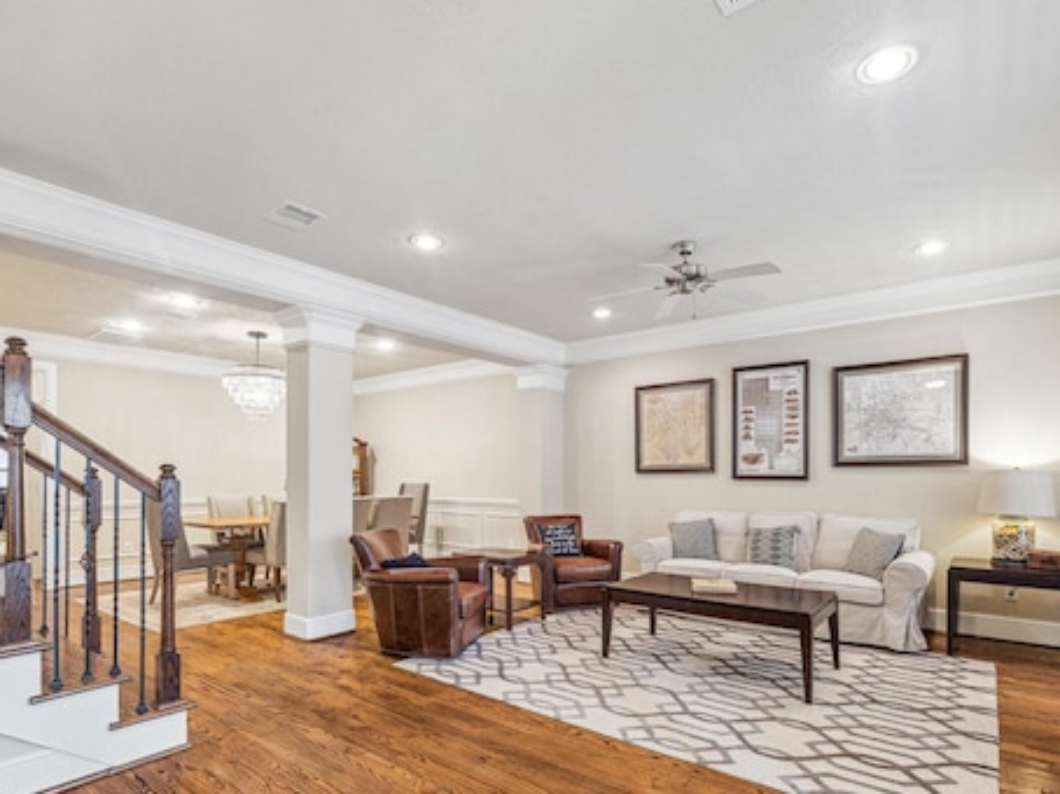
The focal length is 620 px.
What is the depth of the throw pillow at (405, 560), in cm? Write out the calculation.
Edge pixels: (380, 562), (427, 560)
Real size ~ 33.2 cm
Size in pixels = sqrt((427 - 380)**2 + (562 - 560)**2) = 47 px
Distance from the camera = focal length * real size / size in pixels = 620 * 33.2 / 47 = 438.0 cm
